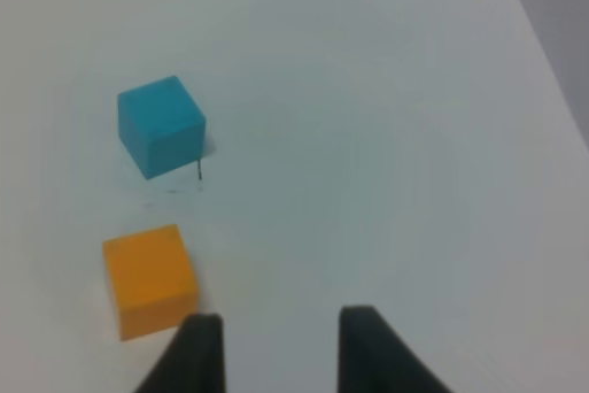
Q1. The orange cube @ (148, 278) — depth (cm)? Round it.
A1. 35 cm

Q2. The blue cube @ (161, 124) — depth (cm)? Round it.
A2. 41 cm

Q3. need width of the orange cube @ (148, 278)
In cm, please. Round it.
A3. 4 cm

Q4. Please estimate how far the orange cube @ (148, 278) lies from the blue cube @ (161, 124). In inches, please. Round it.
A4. 4 in

